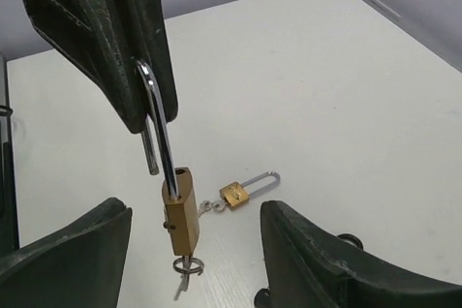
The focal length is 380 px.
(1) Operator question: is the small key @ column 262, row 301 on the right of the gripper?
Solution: yep
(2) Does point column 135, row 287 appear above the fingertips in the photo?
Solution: Nope.
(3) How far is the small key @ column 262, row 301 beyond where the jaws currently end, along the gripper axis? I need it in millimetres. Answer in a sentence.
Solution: Ignoring sideways offset, the small key @ column 262, row 301 is ahead of the fingertips along the approach axis by 57mm.
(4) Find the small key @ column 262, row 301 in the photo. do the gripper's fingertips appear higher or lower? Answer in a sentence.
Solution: In the photo, the gripper's fingertips appear higher than the small key @ column 262, row 301.
